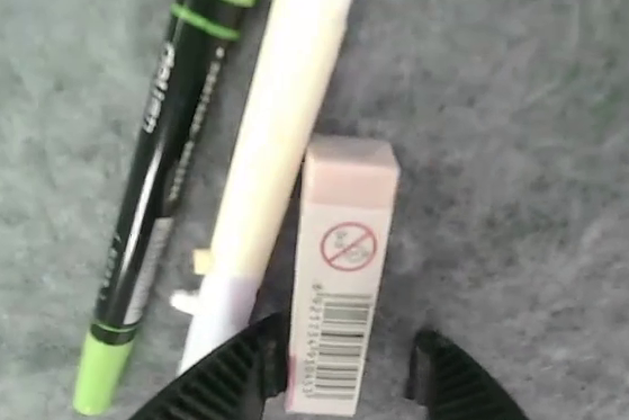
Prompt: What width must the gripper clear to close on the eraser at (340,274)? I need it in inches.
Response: 0.6 in

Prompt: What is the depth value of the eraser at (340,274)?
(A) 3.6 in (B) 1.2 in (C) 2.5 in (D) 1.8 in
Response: (A)

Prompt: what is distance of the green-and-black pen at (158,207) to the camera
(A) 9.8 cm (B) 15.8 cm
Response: (A)

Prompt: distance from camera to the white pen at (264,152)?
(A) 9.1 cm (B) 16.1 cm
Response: (A)

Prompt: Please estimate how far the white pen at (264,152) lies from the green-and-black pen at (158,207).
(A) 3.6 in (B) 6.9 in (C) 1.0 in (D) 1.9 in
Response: (C)

